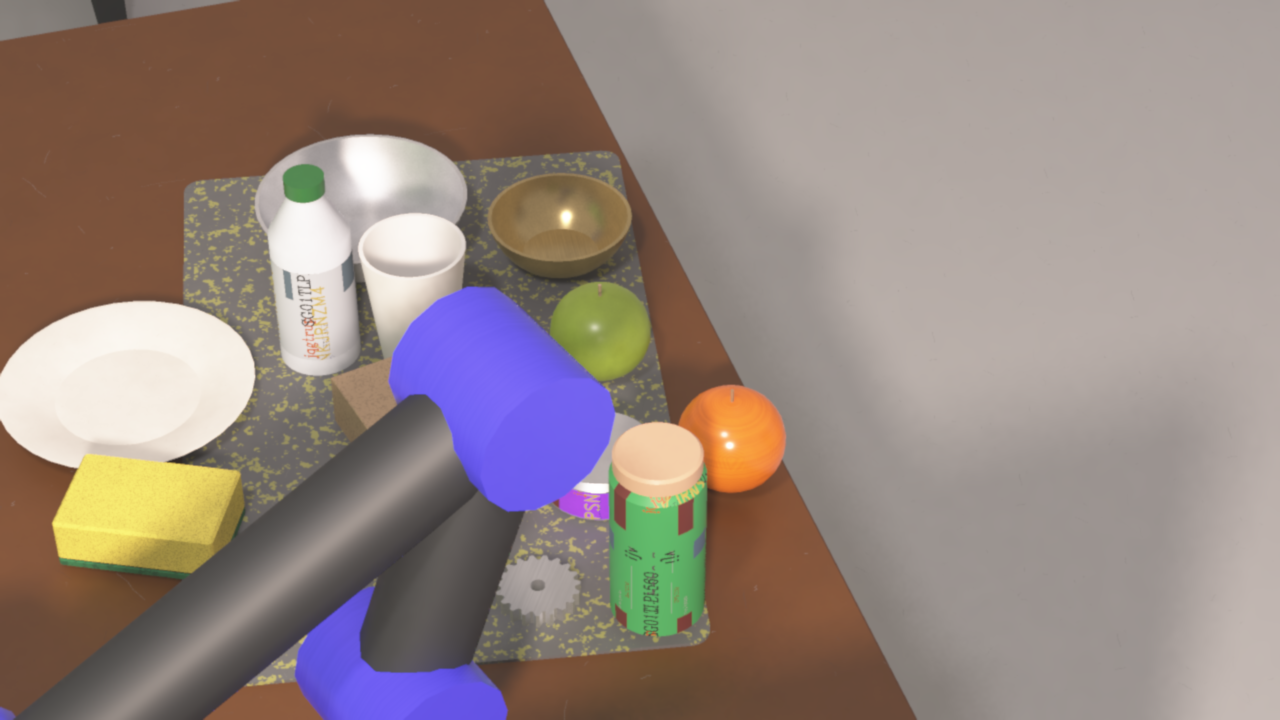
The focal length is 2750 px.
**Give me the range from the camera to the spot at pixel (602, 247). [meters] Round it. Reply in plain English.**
Depth: 2.2 m.

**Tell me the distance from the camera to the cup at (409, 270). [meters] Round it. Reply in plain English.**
2.1 m or so.

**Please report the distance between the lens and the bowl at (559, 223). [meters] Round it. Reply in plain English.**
About 2.2 m.

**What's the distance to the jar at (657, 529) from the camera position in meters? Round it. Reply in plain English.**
1.8 m from the camera.

